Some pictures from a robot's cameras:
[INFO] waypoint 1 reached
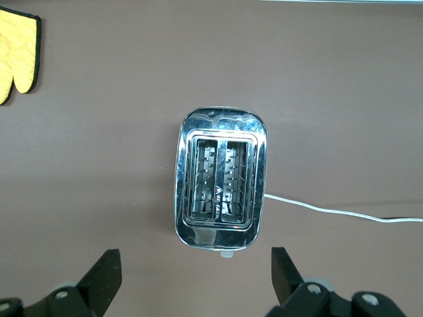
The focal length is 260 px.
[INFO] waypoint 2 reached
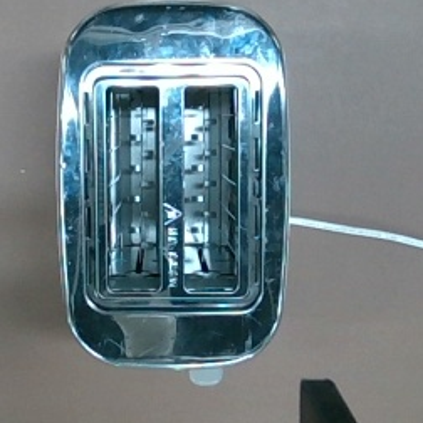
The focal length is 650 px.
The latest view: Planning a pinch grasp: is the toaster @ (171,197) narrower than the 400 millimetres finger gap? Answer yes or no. yes
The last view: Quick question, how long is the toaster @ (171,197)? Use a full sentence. In real life, the toaster @ (171,197) is about 246 millimetres long.
